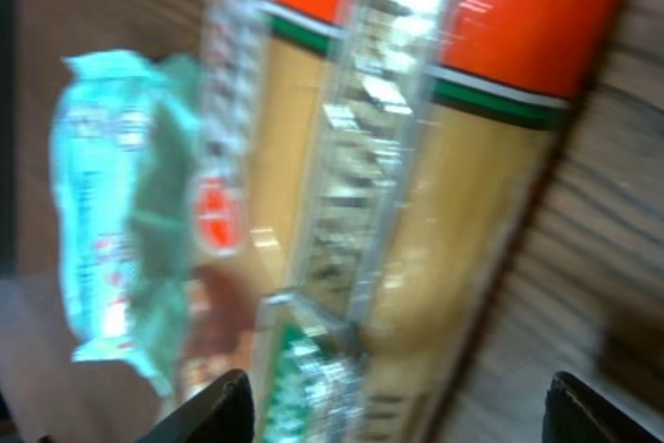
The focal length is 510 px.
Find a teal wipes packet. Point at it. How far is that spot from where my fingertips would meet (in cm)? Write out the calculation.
Where the fingertips would meet: pixel (395, 399), depth ~ 9.5 cm
Teal wipes packet: pixel (125, 121), depth ~ 16.5 cm
Ahead = object depth - fingertip depth = 16.5 - 9.5 = 7.0 cm
Right of the fingertips ~ -8.7 cm
Down from the fingertips ~ -6.4 cm
Distance = sqrt(ahead**2 + right**2 + down**2) = sqrt(7.0**2 + (-8.7)**2 + (-6.4)**2) = 12.9 cm
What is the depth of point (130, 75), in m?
0.17
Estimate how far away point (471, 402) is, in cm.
12.3
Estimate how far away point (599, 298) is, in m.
0.10
